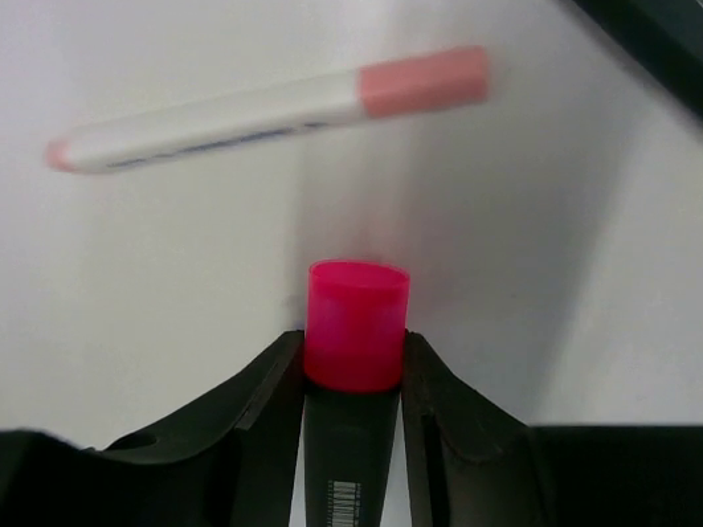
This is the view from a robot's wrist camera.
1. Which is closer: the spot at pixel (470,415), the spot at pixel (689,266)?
the spot at pixel (470,415)
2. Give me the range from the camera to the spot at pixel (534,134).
130 mm
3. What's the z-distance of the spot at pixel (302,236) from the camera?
156 mm
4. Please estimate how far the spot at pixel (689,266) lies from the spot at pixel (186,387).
169 mm
